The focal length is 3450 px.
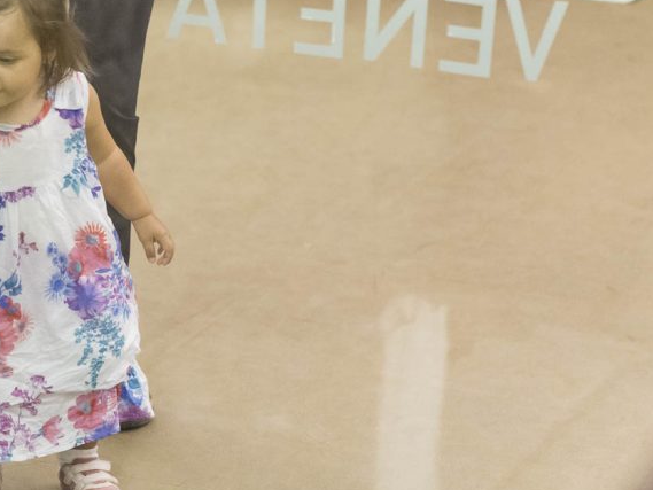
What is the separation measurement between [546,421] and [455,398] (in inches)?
5.7

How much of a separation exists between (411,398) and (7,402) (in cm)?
54

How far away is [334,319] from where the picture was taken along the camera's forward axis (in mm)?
4515

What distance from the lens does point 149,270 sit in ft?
15.2

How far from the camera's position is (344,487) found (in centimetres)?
460

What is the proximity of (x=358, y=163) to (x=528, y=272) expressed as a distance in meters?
0.25

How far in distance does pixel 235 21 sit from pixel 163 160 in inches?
12.7

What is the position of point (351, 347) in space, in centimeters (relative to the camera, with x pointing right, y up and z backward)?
(3, -13, -453)

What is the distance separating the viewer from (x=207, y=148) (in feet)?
14.6

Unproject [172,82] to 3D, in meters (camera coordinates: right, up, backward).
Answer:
(-0.20, 0.21, -4.38)

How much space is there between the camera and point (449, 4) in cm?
408

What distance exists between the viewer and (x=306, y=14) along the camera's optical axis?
419 centimetres

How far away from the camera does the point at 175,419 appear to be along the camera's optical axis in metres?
4.77

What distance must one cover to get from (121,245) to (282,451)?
35cm

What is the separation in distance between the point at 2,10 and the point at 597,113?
30.3 inches

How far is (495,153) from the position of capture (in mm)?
4204

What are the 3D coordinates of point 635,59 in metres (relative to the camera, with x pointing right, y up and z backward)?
(0.35, 0.21, -3.94)

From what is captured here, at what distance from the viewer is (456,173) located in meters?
4.27
